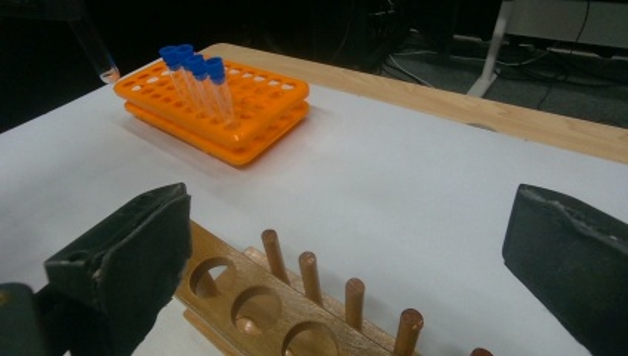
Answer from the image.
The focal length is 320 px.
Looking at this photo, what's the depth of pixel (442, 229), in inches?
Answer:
10.5 in
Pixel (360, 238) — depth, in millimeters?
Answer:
268 mm
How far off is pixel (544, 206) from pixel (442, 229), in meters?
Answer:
0.205 m
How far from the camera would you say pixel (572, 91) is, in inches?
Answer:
58.5 in
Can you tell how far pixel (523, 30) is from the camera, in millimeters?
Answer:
1397 mm
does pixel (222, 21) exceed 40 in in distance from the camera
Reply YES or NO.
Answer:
YES
